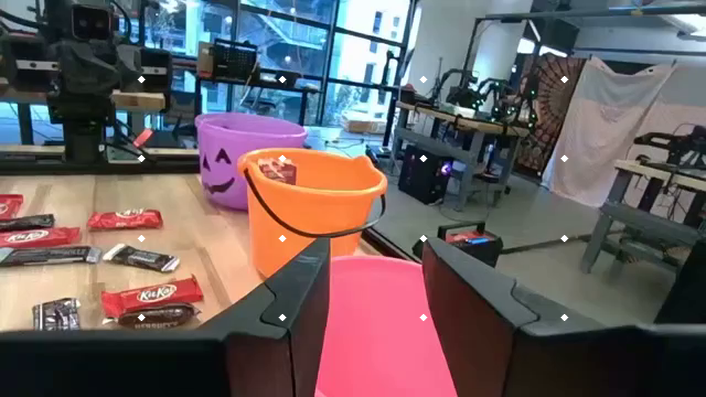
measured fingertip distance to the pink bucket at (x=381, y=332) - 185 millimeters
